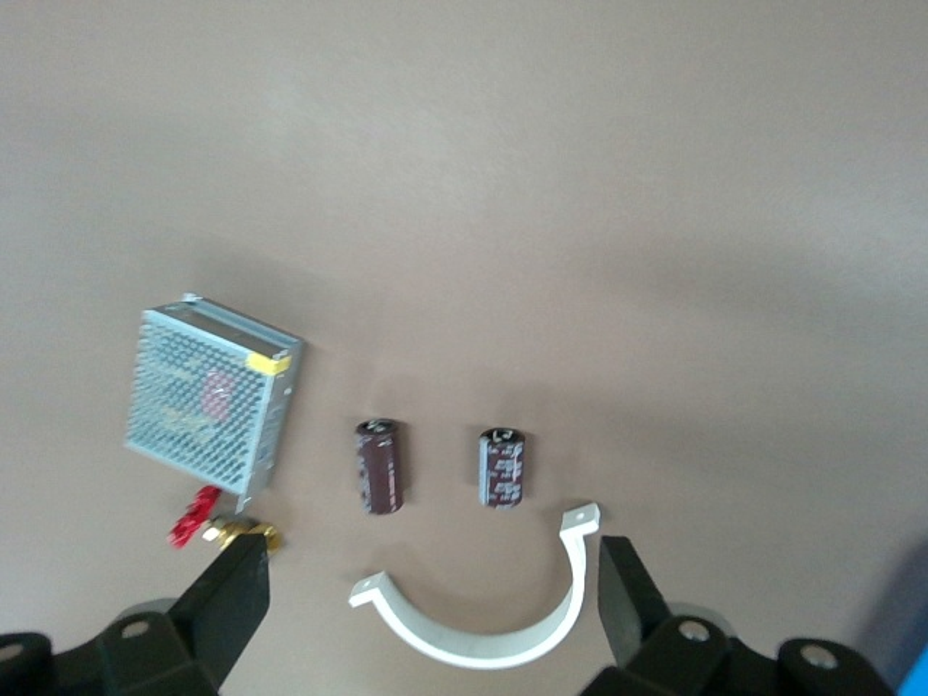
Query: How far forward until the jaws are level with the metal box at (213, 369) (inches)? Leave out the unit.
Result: 8.6
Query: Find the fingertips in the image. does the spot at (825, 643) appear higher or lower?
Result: lower
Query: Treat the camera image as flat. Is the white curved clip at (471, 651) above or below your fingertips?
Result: below
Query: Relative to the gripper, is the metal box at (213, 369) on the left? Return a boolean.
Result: true
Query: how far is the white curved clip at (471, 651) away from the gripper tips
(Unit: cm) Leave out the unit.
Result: 30.3
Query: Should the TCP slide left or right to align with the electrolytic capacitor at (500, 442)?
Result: right
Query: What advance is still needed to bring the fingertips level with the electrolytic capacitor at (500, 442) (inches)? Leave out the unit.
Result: 7.9
